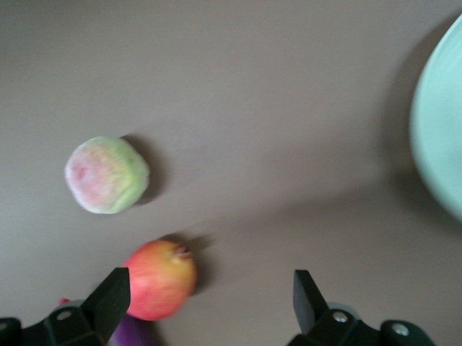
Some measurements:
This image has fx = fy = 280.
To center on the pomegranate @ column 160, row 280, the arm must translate left.
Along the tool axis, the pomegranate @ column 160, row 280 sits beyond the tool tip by 9.6 centimetres.
